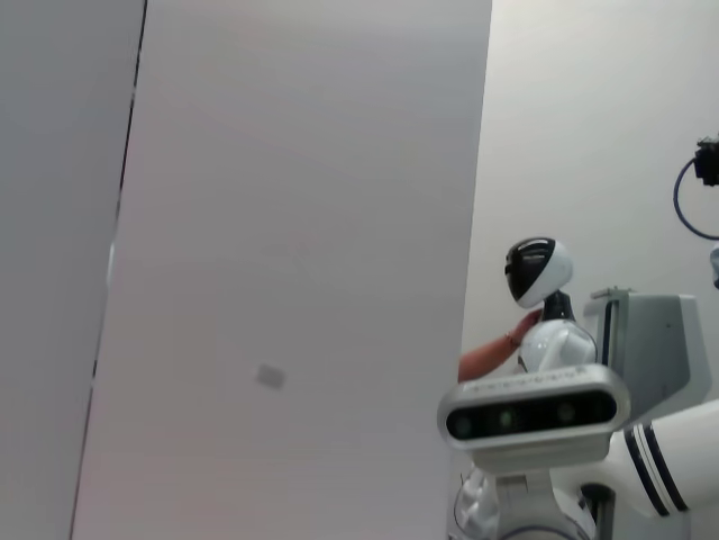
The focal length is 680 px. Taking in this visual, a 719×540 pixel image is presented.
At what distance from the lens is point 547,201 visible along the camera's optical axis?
2.752 metres

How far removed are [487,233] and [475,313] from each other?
1.096ft

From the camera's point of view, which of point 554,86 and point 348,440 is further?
point 554,86

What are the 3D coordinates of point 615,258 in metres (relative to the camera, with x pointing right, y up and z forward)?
(1.029, 0.059, 2.695)

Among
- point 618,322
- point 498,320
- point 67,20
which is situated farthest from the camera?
point 498,320

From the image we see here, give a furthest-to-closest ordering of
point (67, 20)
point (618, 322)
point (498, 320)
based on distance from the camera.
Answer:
point (498, 320) > point (618, 322) > point (67, 20)

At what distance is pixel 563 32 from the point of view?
9.382 ft

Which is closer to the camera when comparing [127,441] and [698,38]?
[127,441]

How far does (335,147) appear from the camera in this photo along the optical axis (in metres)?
0.778

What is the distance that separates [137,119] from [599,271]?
7.416 ft

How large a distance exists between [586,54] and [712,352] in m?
1.280

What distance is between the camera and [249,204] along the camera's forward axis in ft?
2.555

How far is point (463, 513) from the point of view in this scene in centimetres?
189.2

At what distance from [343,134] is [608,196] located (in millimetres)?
2210

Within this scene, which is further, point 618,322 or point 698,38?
point 698,38

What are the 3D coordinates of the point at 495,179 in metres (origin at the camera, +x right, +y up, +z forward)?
(0.583, 0.380, 2.773)

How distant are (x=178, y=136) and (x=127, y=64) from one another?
0.099 metres

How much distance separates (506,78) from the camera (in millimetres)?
2831

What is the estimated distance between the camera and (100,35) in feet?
2.389

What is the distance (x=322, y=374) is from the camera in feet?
2.470

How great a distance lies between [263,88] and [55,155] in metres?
0.244

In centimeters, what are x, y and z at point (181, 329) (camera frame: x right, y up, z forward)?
(-19.1, -6.2, 76.9)

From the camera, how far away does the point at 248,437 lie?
75.1 centimetres
